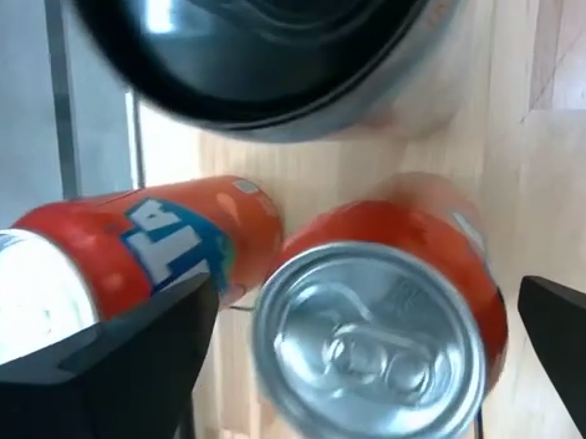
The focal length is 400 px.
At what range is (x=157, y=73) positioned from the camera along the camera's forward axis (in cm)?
5.6

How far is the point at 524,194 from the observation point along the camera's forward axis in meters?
0.215

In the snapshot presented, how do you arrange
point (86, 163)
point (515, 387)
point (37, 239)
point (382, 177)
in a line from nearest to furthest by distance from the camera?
point (37, 239)
point (382, 177)
point (515, 387)
point (86, 163)

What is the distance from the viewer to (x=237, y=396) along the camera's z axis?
1.056 feet

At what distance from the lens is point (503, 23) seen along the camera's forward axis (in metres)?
0.203

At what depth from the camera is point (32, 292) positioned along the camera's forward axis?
125 mm

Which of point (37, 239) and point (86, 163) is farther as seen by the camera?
point (86, 163)

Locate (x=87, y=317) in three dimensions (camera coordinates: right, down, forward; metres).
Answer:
(-0.058, 0.028, 0.120)

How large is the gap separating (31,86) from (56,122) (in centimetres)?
15.1

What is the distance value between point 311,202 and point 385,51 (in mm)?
173

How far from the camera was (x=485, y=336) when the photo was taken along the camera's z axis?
3.11 inches

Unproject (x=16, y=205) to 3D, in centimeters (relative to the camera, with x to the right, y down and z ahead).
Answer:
(-103.4, -5.1, 161.7)

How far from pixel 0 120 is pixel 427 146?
1.789 m

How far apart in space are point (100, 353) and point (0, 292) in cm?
8.6

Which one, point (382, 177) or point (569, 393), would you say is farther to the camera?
point (382, 177)

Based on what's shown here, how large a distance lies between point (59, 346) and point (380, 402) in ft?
0.207

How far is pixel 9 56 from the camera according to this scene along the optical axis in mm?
1472

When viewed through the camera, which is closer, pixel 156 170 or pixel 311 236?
pixel 311 236

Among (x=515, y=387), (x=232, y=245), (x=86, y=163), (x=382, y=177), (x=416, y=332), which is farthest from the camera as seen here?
(x=86, y=163)

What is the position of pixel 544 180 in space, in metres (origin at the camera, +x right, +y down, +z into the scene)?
(0.139, -0.021, 0.209)

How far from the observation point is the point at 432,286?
0.079 m

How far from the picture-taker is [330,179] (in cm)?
21.2

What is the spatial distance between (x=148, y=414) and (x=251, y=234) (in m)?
0.117
